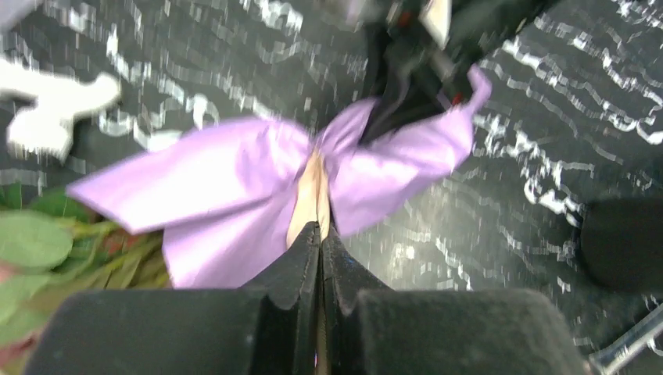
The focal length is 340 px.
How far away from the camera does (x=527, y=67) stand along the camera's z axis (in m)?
0.376

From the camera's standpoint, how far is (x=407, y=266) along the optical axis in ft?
1.037

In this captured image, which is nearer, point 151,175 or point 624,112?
point 151,175

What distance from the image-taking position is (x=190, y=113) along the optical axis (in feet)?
1.019

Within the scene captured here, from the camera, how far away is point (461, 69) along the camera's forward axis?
0.206m

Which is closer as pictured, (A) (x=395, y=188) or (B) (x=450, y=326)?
(B) (x=450, y=326)

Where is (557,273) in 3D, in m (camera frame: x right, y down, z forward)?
(0.234, 0.084, 0.337)

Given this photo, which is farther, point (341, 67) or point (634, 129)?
point (634, 129)

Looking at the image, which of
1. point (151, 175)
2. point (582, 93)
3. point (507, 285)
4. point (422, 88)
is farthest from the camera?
point (582, 93)

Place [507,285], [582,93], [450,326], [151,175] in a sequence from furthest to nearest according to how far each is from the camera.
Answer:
[582,93] → [507,285] → [151,175] → [450,326]

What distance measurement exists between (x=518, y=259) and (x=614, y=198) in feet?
0.397

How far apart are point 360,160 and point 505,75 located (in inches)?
8.49

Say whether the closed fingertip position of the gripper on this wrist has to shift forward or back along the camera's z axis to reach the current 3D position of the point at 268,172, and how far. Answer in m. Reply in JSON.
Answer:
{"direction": "forward", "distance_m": 0.077}

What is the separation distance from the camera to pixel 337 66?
1.120 feet

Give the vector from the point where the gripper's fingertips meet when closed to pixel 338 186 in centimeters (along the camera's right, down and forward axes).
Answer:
(1.3, -2.1, 12.5)

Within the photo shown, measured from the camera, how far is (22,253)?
20.5 centimetres

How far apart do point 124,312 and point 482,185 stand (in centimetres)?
35.8

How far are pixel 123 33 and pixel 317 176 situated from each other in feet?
0.771

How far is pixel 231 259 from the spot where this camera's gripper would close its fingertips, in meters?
0.077

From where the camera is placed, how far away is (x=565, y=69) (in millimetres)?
384

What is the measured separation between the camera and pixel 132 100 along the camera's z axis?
1.000 feet

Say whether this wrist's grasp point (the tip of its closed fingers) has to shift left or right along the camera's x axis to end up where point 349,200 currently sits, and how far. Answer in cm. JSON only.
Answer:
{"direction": "right", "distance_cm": 2.2}

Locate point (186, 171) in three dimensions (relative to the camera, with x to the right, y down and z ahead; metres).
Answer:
(-0.082, -0.011, 0.200)

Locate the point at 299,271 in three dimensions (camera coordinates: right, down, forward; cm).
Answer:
(-0.7, 2.2, 9.1)

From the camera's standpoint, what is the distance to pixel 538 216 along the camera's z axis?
346 mm

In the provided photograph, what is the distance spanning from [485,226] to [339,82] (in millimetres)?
205

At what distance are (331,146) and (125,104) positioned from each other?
0.192 metres
